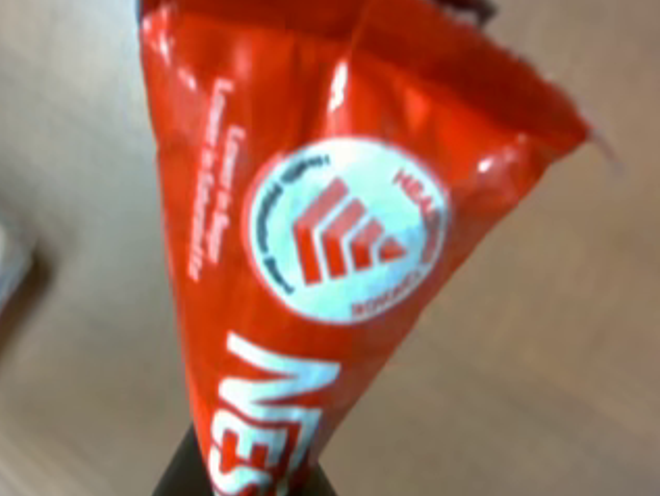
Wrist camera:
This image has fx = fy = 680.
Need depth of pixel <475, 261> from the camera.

8.9 inches.

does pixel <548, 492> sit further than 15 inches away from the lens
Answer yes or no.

No.

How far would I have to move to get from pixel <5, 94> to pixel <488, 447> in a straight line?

9.0 inches.

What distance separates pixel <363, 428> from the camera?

9.2 inches.

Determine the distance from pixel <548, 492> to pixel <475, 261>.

2.9 inches.

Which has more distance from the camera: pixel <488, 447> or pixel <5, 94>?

Pixel <5, 94>.

